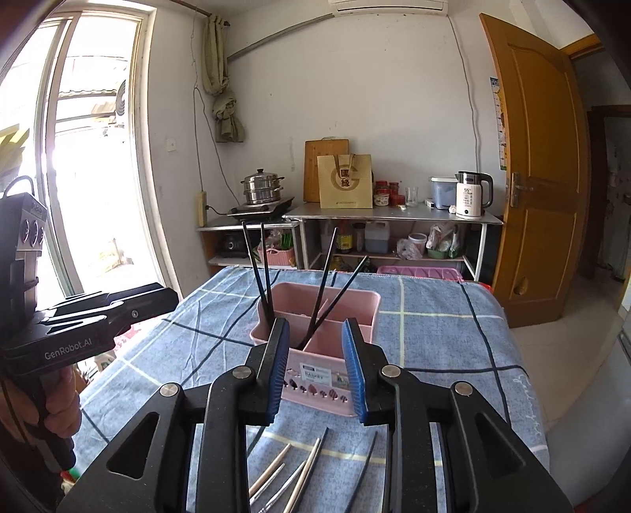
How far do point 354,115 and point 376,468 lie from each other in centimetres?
171.0

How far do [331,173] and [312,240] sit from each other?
16.85 inches

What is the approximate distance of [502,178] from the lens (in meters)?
1.21

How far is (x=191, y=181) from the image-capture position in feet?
4.52

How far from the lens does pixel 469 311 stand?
1.425 ft

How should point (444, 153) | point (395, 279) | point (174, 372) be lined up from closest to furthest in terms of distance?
point (174, 372) → point (395, 279) → point (444, 153)

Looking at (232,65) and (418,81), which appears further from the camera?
(232,65)

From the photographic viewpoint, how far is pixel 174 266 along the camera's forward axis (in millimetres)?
1350

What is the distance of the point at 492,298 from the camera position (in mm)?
460

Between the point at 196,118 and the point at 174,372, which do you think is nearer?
the point at 174,372

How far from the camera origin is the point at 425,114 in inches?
48.24

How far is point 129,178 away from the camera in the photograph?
3.657ft

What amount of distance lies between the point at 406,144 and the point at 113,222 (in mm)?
4087

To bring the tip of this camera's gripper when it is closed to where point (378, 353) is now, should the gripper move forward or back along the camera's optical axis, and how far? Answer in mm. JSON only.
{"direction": "back", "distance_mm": 37}

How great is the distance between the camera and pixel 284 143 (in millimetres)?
1590

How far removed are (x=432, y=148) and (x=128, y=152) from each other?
1.92 metres

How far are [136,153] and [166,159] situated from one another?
0.21 metres

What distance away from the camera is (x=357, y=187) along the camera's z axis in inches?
52.11

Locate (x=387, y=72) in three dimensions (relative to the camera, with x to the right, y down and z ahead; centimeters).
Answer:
(49.0, -127.6, 117.6)

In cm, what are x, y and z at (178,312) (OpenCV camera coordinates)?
(-33.5, 11.7, 52.5)

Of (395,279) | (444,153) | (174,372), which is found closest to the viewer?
(174,372)

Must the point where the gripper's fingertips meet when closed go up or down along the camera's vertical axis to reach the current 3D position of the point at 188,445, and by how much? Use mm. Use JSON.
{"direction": "down", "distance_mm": 22}

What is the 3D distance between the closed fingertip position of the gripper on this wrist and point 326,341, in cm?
17.2

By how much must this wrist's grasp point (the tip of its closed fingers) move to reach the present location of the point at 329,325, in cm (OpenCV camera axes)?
(1.7, 3.5, 15.4)

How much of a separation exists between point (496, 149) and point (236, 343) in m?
1.81

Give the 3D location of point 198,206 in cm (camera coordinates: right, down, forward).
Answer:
(-76.0, -39.1, 145.1)

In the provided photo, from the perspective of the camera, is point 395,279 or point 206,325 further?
point 395,279
